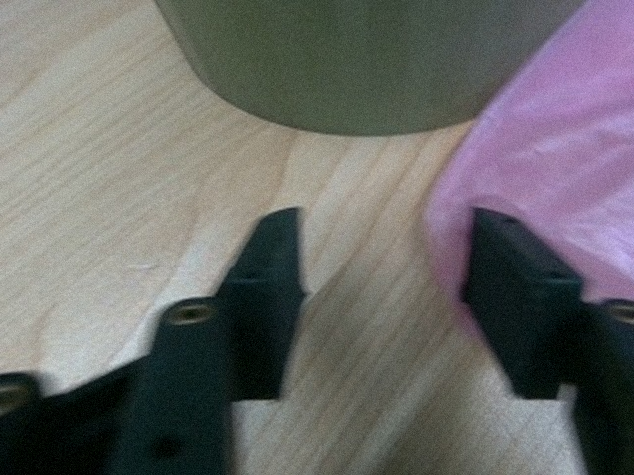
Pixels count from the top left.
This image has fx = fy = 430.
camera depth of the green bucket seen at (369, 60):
11.4 centimetres
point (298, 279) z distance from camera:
9.4 centimetres
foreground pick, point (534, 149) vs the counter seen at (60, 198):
Point (534, 149)
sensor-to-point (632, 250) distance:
9.3 centimetres
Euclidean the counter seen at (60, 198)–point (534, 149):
14.0 centimetres
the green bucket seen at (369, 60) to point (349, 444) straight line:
9.5 centimetres
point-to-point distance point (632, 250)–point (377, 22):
8.1 centimetres
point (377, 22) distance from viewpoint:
10.4 centimetres
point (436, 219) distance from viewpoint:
10.9 centimetres
